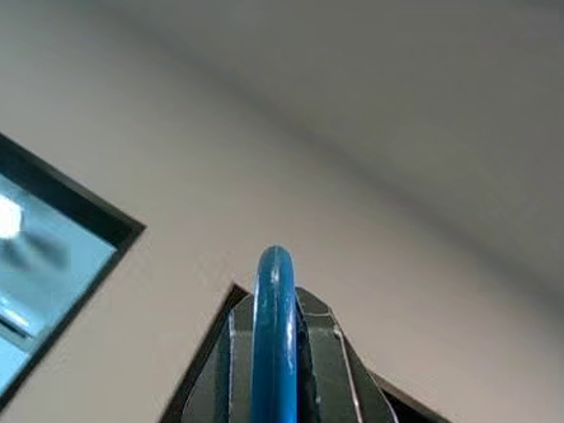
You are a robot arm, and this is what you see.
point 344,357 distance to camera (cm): 8.6
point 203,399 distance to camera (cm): 7.7
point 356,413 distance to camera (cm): 7.5
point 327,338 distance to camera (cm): 8.8
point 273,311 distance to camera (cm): 8.2
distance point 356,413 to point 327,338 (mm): 15
